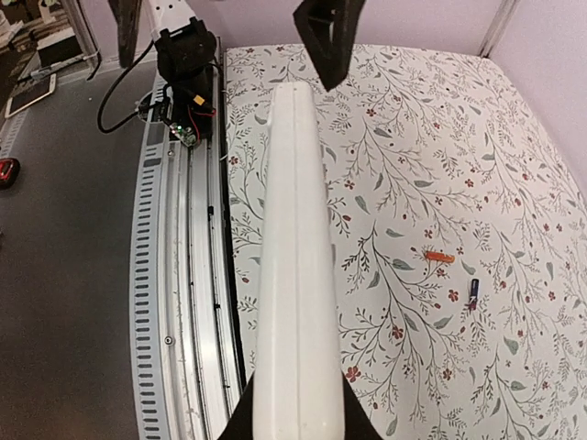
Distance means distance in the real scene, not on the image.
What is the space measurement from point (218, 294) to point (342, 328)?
0.152 metres

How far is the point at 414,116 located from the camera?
1.708 ft

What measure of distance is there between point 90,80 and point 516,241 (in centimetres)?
88.2

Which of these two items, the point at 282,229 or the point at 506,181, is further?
the point at 506,181

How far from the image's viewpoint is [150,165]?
1.445ft

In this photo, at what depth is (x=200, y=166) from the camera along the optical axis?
44.4 cm

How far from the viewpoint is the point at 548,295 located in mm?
373

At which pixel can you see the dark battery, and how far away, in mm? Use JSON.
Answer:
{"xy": [473, 292], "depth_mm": 367}

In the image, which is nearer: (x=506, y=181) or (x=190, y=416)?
(x=190, y=416)

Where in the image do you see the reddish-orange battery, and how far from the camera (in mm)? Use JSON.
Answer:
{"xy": [439, 258], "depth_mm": 390}

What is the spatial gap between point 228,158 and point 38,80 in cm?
59.9

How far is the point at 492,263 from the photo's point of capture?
39.5 centimetres

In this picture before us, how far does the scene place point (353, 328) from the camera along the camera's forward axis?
350 millimetres

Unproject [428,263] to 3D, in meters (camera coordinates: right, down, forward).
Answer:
(0.179, 0.060, 0.391)

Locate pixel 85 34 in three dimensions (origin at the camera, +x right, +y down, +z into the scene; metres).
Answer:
(-0.452, -0.399, 0.491)

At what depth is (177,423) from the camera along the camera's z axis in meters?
0.284

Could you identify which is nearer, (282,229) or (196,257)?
(282,229)

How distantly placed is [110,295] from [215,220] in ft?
0.567

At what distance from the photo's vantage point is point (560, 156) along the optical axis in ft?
1.705
